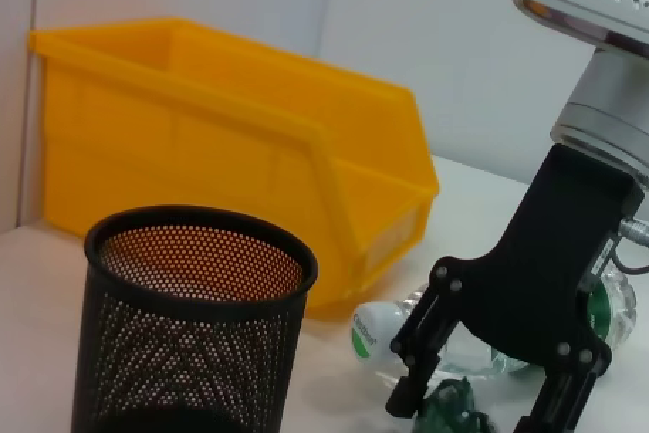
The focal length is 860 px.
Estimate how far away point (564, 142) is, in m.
0.370
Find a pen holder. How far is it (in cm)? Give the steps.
Pixel: (185, 374)
Opposite edges: (77, 368), (288, 385)
Span in pixels = √((288 - 77)² + (385 - 368)²) = 212 px
Physical span ≈ 7.5 cm
Depth = focal length · physical span / span in pixels = 860 · 7.5 / 212 = 30.4 cm
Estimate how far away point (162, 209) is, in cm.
34.8
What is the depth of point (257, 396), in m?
0.318
